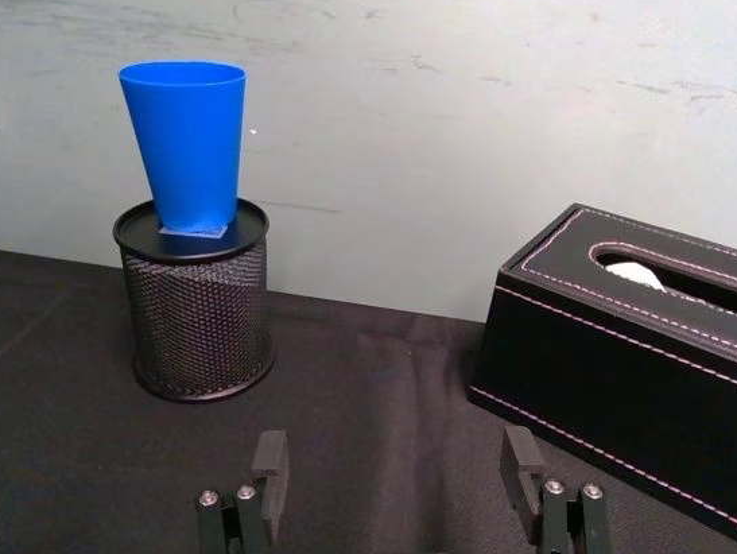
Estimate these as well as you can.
What's the camera's distance to the black tissue box at [654, 317]?
25 centimetres
From the camera's point of view, which is nearer: the spot at [287, 11] or the spot at [216, 368]?
The spot at [216, 368]
What distance separates the spot at [434, 193] from the camera?
63 centimetres
So how far away from us is the spot at [183, 38] in this picture?
59 centimetres
Tell me if the spot at [194, 432] is beyond 17 centimetres from the camera. Yes or no?
Yes
